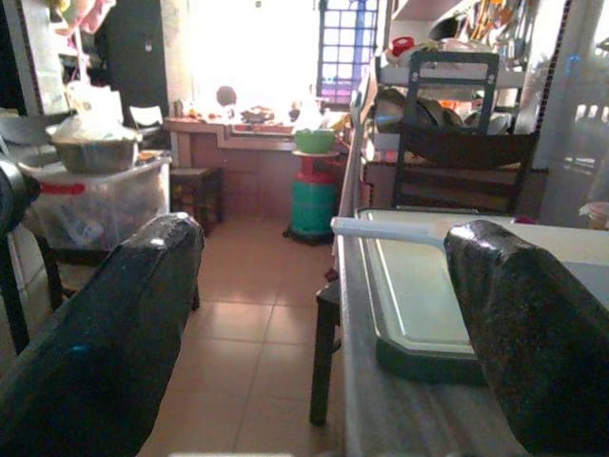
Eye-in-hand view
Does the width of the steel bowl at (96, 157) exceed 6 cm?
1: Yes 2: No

1

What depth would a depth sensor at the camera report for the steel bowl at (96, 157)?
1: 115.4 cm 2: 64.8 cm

1

